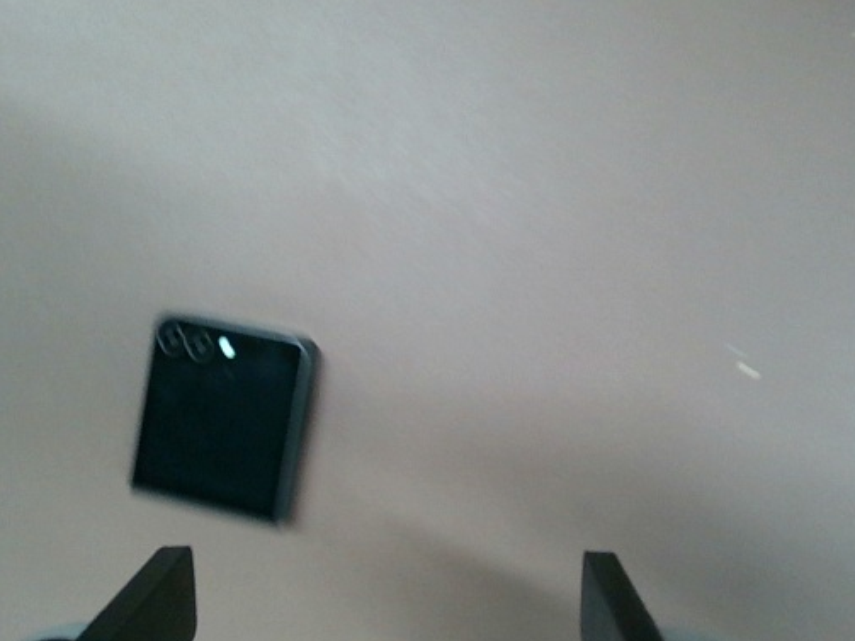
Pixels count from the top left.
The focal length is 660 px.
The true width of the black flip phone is 78 millimetres.
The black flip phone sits 290 millimetres from the camera.
